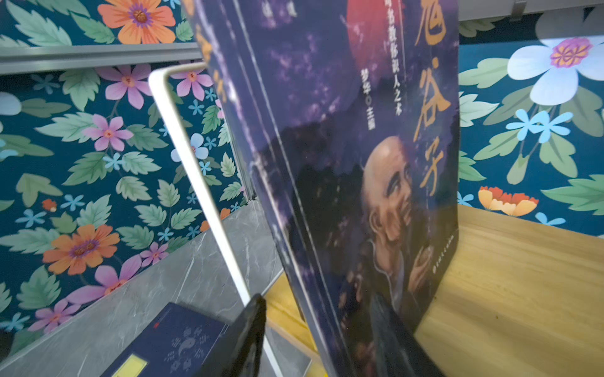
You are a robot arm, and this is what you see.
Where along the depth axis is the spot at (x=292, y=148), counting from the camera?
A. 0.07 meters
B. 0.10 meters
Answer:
A
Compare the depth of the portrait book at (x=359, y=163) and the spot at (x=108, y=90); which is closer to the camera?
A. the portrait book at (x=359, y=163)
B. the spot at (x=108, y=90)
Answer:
A
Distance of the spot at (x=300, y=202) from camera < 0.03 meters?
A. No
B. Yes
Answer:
A
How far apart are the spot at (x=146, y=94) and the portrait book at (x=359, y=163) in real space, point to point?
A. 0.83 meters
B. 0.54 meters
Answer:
B
